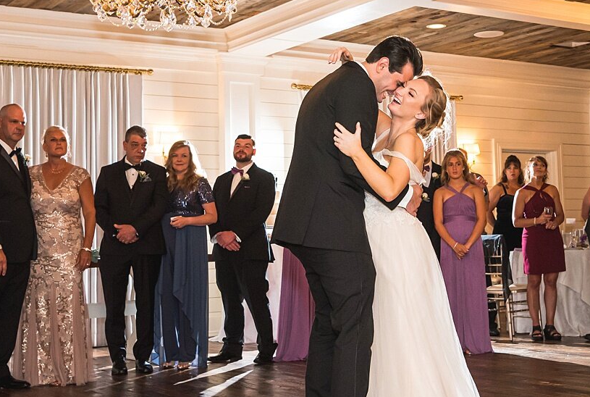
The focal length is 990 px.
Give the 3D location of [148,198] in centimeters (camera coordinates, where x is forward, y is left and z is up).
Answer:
(680, 99, 1)

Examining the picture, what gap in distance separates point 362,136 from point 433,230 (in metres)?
4.42

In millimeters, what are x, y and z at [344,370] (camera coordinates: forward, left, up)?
(3346, -166, -575)

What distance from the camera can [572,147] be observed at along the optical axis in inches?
523

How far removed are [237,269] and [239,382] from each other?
1.41 meters

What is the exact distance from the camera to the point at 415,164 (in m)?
3.58

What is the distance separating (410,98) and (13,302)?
137 inches

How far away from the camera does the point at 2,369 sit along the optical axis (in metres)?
6.18

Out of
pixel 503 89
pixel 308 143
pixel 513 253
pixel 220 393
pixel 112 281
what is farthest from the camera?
pixel 503 89

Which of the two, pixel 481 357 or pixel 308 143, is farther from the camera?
pixel 481 357

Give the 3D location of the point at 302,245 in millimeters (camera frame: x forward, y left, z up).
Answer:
(3372, -28, -157)

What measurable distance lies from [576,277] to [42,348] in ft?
15.0

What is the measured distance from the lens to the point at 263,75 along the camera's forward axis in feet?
36.6

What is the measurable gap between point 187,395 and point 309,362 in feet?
6.85

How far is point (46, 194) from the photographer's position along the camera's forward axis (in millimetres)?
6267

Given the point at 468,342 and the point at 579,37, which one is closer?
the point at 468,342

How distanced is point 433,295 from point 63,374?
3.30 metres

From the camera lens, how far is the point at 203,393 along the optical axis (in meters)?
5.57

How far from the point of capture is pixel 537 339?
8.13 m

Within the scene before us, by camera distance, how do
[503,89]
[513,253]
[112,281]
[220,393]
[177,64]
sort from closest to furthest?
[220,393] → [112,281] → [513,253] → [177,64] → [503,89]

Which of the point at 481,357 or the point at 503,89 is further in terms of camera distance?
the point at 503,89

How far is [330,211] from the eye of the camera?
337 centimetres

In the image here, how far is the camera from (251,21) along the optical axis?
32.6 ft
